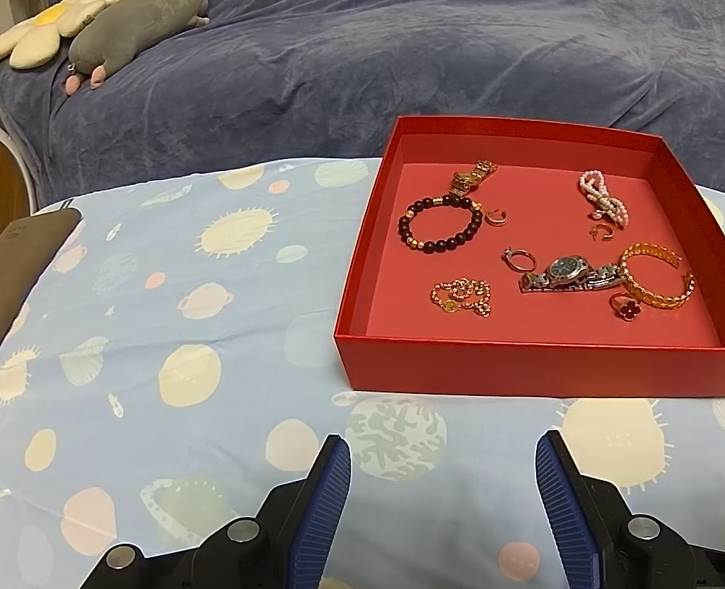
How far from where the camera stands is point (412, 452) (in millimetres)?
209

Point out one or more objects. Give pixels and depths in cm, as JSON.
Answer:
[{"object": "watch", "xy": [567, 273], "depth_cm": 25.7}, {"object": "planet-print cloth", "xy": [160, 399], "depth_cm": 25.0}, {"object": "red box", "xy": [557, 368], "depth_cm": 19.5}]

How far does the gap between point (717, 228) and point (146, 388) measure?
0.394m

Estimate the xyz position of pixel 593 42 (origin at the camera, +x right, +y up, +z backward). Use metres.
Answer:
(0.415, 0.509, -0.666)

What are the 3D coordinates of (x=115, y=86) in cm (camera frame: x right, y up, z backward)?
(-59.7, 48.8, -82.5)

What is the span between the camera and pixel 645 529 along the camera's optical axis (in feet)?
0.196

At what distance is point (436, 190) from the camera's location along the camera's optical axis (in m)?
0.356

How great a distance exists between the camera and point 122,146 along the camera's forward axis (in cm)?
86.3

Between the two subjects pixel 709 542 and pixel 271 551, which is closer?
pixel 271 551

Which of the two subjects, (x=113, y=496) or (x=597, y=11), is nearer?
(x=113, y=496)

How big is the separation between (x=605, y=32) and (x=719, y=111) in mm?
296

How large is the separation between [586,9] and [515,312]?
3.222 feet

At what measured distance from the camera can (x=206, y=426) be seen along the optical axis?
0.235 metres

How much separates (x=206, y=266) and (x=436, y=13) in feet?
2.560

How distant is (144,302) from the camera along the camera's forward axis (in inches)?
12.28

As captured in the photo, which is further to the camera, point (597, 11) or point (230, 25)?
point (230, 25)

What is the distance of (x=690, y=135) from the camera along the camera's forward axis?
0.636 metres

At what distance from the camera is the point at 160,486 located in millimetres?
212
